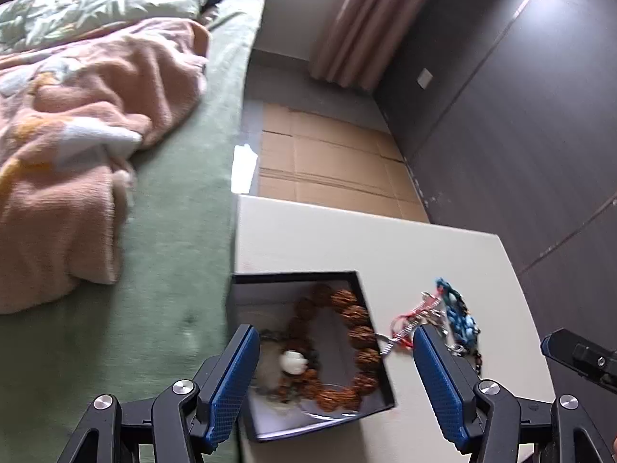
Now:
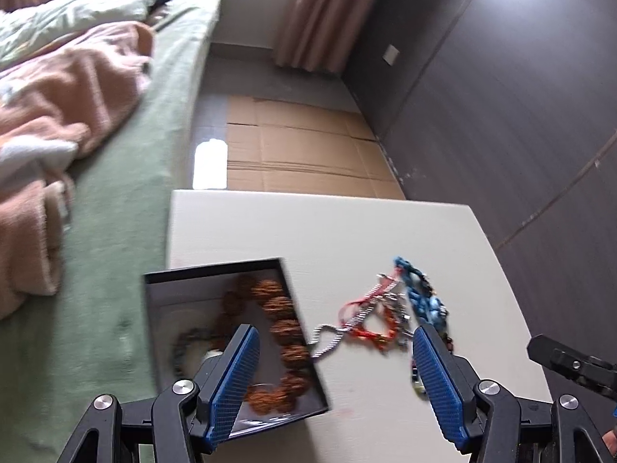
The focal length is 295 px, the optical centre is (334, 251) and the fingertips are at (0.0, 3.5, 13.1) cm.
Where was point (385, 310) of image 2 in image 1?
[428, 325]
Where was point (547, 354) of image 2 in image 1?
[570, 350]
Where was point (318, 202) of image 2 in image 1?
[366, 220]
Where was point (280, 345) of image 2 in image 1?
[355, 348]
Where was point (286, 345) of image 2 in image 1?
[361, 349]
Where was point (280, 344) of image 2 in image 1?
[356, 347]
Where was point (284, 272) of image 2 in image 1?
[360, 284]
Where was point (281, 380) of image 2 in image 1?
[354, 379]
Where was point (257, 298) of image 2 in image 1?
[335, 306]
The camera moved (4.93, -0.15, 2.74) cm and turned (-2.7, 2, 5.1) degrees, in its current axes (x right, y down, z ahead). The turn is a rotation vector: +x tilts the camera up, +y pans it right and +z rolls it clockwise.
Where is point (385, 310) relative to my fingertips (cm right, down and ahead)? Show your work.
Match in image 1: (428, 325)
Lens distortion: too large to triangulate
Estimated depth: about 29.3 cm
Right of the camera: about 5.2 cm
Down from the camera: about 6.0 cm
From the fingertips = (right, down, depth) - fingertips = (5.2, 6.0, 29.3) - (0.0, 3.5, 13.1) = (5.2, 2.5, 16.2) cm
Would closing now pinch that exact spot? no
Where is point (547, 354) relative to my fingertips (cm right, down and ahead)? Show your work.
Match in image 1: (570, 350)
Lens distortion: too large to triangulate
Estimated depth: about 14.1 cm
Right of the camera: about 13.4 cm
Down from the camera: about 6.5 cm
From the fingertips = (right, down, depth) - fingertips = (13.4, 6.5, 14.1) - (0.0, 3.5, 13.1) = (13.4, 3.0, 1.0) cm
Would closing now pinch that exact spot? no
